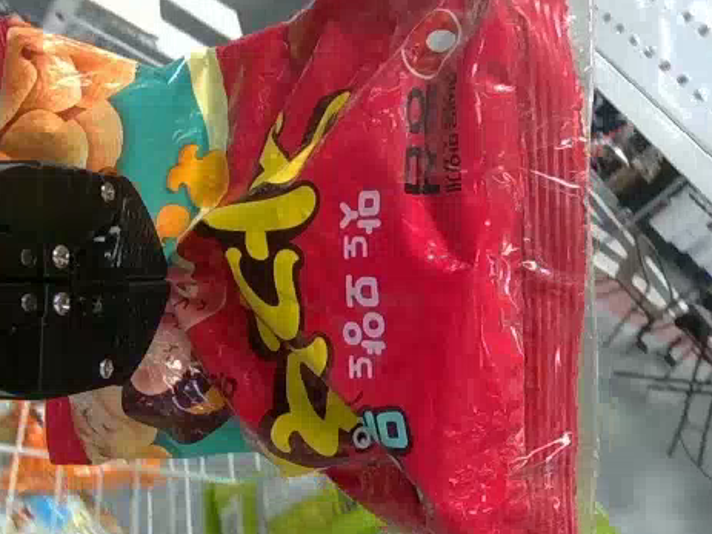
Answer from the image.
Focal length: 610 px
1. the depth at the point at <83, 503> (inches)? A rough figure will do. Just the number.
22
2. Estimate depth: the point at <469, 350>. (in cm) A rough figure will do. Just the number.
11
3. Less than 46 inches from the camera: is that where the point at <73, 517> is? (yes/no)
yes
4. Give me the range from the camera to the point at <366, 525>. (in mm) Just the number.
309
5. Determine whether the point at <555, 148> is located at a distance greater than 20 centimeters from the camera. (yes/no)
no
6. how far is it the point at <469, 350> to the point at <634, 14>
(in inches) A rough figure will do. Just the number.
14
